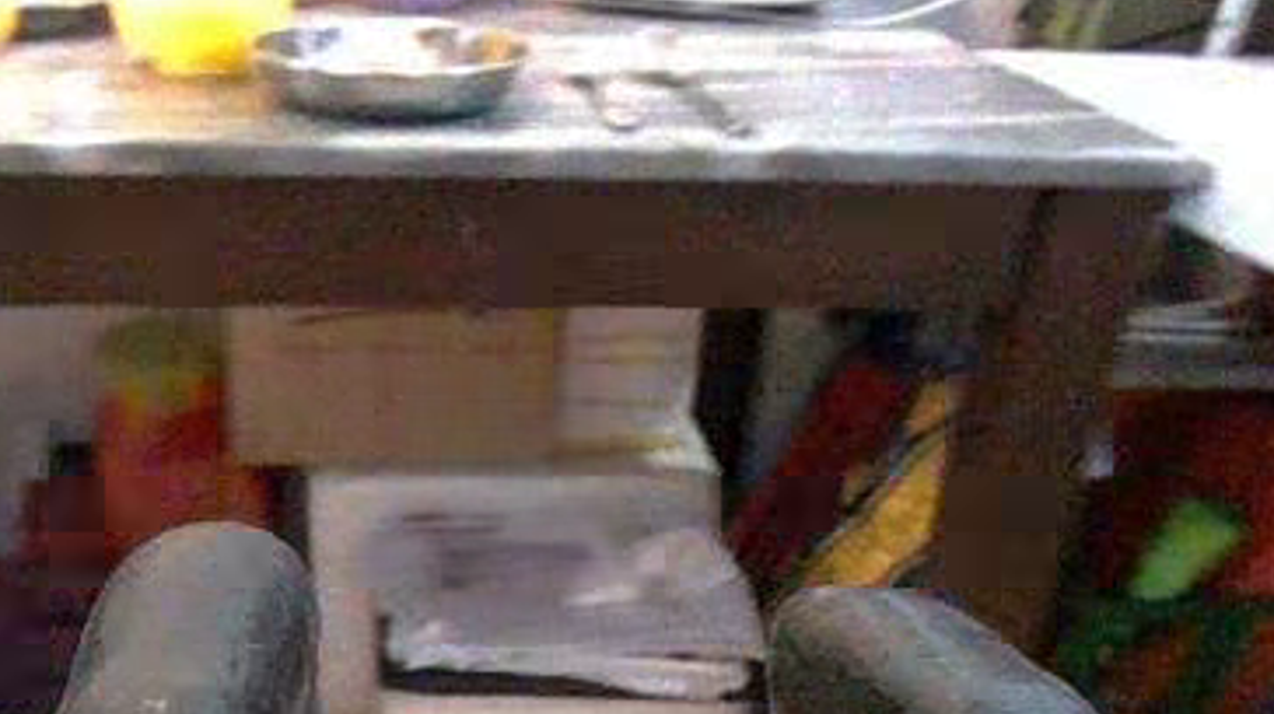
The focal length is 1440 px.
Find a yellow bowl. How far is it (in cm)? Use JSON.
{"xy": [187, 8], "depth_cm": 76.7}
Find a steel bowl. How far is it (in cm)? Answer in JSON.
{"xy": [337, 68], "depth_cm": 70.3}
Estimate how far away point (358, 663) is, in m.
1.232
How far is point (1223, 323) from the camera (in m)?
1.181
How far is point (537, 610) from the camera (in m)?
1.118
